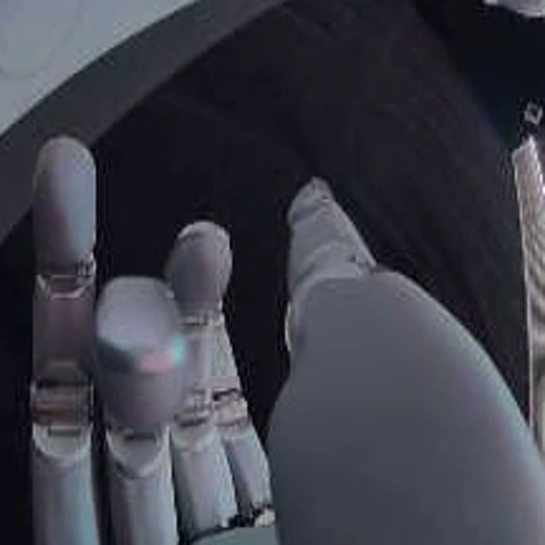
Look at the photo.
The distance from the camera to the surface at x=531, y=387 comes out to 1.8 m.
The distance from the camera to the surface at x=528, y=246 comes out to 2.4 m.
The distance from the camera to the surface at x=102, y=122 is 0.3 m.
Of the surface at x=526, y=331 and the surface at x=541, y=145, the one nearer the lens is the surface at x=526, y=331.
When the surface at x=543, y=172 and the surface at x=127, y=92 are compared by distance to the camera, the closer is the surface at x=127, y=92.
Between the surface at x=102, y=122 and the surface at x=526, y=331, the distance is 2.7 m.
